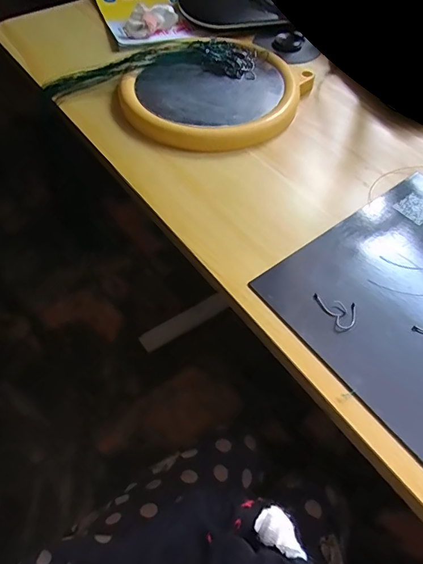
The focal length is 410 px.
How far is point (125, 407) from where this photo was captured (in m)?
1.065

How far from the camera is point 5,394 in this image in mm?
1079

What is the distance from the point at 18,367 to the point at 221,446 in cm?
79.9

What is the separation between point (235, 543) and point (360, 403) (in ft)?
0.356

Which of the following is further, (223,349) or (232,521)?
(223,349)

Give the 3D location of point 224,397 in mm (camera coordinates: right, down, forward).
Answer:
(35, 304, 1086)

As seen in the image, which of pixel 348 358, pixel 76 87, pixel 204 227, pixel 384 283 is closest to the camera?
pixel 348 358

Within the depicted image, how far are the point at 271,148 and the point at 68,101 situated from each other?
0.216 metres

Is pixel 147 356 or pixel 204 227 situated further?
pixel 147 356

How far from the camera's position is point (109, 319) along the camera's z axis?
3.992ft

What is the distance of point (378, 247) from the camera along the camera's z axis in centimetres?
32.3

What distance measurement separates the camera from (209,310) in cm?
113.2

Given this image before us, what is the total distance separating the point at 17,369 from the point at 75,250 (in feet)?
1.336

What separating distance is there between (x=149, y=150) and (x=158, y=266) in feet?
3.031

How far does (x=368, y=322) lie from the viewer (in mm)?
285

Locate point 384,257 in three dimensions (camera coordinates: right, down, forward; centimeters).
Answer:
(13.3, -1.9, 31.7)

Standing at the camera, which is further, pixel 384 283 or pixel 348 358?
pixel 384 283

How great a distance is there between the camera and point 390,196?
35.4 cm

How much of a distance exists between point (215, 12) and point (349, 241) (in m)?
0.401

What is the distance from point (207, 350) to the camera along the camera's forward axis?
111.2 centimetres

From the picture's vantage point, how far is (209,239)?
32.8cm

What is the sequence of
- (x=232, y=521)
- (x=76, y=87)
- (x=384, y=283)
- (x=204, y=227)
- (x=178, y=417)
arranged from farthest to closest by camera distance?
1. (x=178, y=417)
2. (x=76, y=87)
3. (x=204, y=227)
4. (x=384, y=283)
5. (x=232, y=521)

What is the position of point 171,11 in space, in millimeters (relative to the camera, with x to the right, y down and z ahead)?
(-50, -342, 521)
